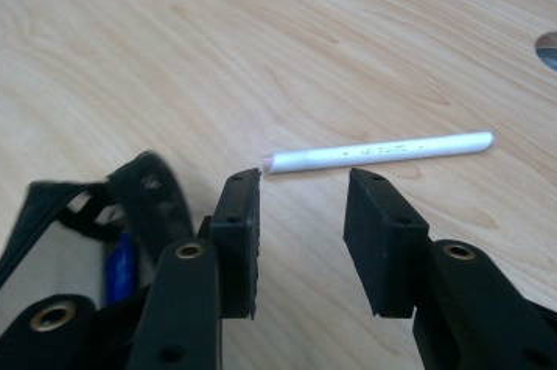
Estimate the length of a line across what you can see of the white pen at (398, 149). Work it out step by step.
Real size ≈ 14.4 cm
Edge pixels: (263, 164), (492, 140)
Size in pixels = √((492 - 263)² + (164 - 140)²) = 230 px
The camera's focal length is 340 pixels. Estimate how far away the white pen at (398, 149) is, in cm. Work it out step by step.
Distance = focal length × real size / size in pixels = 340 × 14.4 / 230 = 21.3 cm
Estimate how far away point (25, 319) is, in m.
0.056
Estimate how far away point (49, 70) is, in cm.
27.6
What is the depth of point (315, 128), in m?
0.235
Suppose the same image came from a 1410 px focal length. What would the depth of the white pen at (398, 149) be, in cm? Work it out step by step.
Distance = focal length × real size / size in pixels = 1410 × 14.4 / 230 = 88.3 cm
